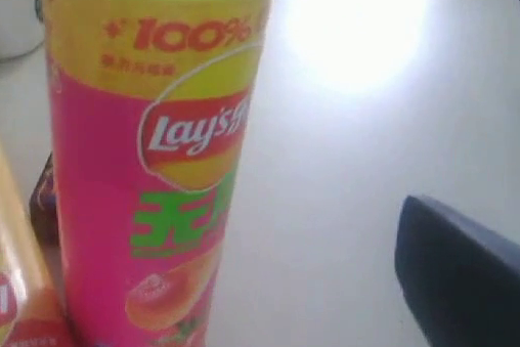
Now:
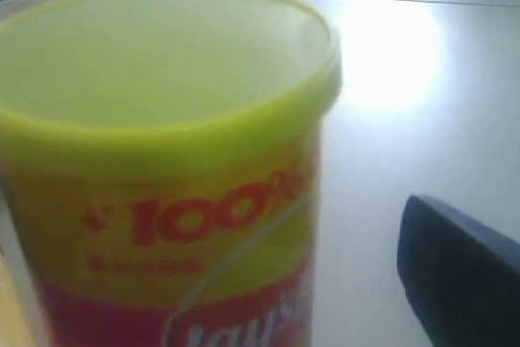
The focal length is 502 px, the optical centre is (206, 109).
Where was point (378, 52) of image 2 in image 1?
[356, 0]
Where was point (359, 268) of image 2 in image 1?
[300, 173]
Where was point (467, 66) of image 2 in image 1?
[432, 24]
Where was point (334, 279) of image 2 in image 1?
[277, 179]
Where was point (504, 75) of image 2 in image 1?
[462, 37]
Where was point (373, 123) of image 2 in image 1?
[337, 61]
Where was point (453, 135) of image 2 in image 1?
[405, 81]
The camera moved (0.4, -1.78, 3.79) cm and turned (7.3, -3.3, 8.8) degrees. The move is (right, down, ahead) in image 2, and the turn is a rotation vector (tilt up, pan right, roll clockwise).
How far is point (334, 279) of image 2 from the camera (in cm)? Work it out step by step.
In image 1: (277, 179)
Lens distortion: small
With the camera's turn undone = (277, 179) rotated by (-7.3, 3.3, -8.8) degrees = (324, 232)
Disparity in y = 232 - 279 = -47 px
Pixels from centre = 232 - 109 = 123 px
Depth = (focal length · move down - pixels from centre · move ahead) / disparity = (502 · (-1.78) - 123 · 3.79) / (-47) = (-893.56 - 466.17) / (-47) = -1359.73 / (-47) = 28.9 cm
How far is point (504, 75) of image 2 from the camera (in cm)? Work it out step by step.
In image 1: (462, 37)
Lens distortion: small
With the camera's turn undone = (462, 37) rotated by (-7.3, 3.3, -8.8) degrees = (486, 59)
Disparity in x = 486 - 504 = -18 px
Pixels from centre = 486 - 206 = 280 px
Depth = (focal length · move right - pixels from centre · move ahead) / disparity = (502 · 0.4 - 280 · 3.79) / (-18) = (200.8 - 1061.2) / (-18) = -860.4 / (-18) = 47.8 cm
